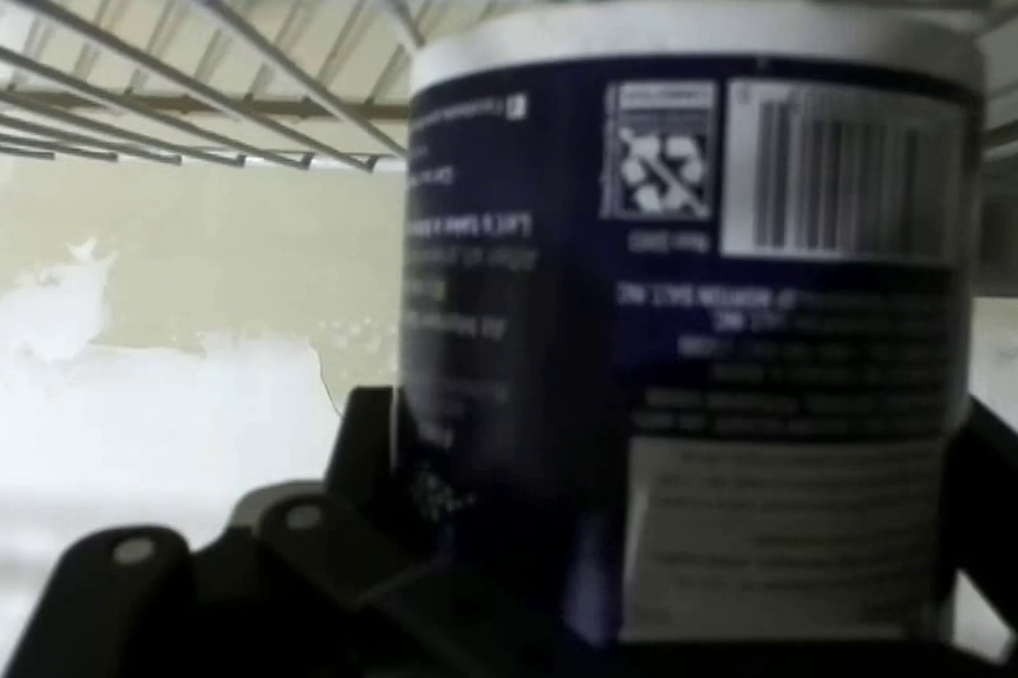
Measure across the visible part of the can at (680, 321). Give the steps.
Real size ~ 7.5 cm
Endpoints: (404, 307), (967, 336)
Size in the image = sqrt((967 - 404)**2 + (336 - 307)**2) = 564 px
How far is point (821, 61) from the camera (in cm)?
10.8
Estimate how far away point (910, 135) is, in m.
0.112
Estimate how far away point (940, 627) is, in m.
0.127
